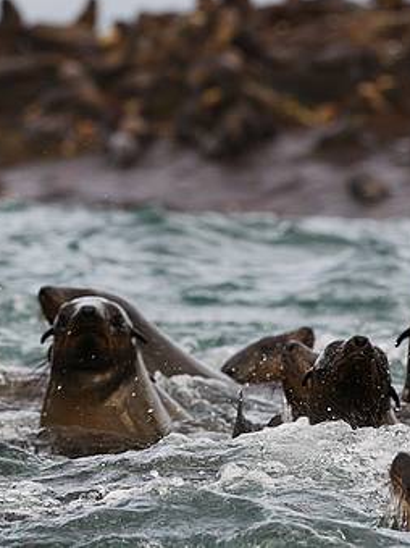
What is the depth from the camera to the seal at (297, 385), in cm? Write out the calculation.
Edges: (303, 343), (291, 418)
Actual span parallel to the image plane ≈ 36.7 cm
Span in pixels = √((303 − 291)² + (418 − 343)²) = 76 px
Focal length ≈ 3860 px
Distance = focal length × actual span / span in pixels = 3860 × 36.7 / 76 = 1864.0 cm
